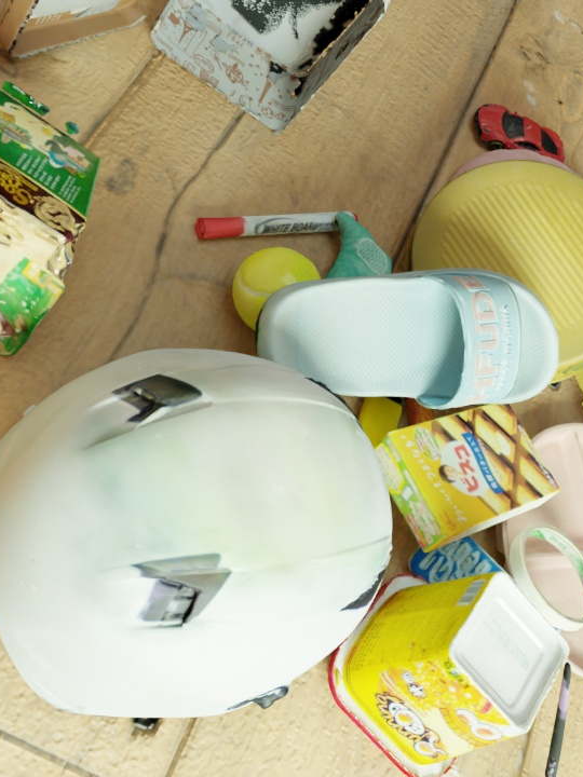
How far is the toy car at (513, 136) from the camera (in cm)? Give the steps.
Opposite edges: (473, 124), (561, 140)
Physical span: about 8.9 cm
Span in pixels = sqrt((561 - 473)^2 + (140 - 124)^2) = 89 px
Focal length: about 990 px
Distance = focal length * physical span / span in pixels = 990 * 8.9 / 89 = 99.0 cm
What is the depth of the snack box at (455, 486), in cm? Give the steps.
Opposite edges: (390, 497), (530, 438)
Physical span: about 11.5 cm
Span in pixels = sqrt((530 - 390)^2 + (497 - 438)^2) = 152 px
Distance = focal length * physical span / span in pixels = 990 * 11.5 / 152 = 74.9 cm
